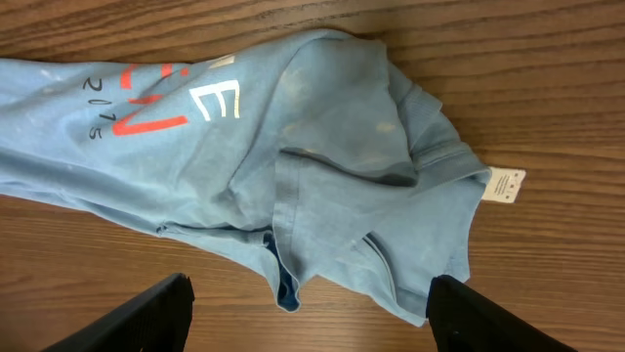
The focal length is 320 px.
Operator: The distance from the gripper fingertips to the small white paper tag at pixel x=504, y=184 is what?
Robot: 7 inches.
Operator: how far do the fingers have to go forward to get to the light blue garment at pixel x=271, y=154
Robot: Looks like 5 inches.
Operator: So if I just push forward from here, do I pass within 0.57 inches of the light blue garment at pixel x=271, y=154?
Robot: no
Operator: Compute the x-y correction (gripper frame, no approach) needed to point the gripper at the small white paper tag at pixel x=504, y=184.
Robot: Move the gripper 5 inches right and 1 inch down.
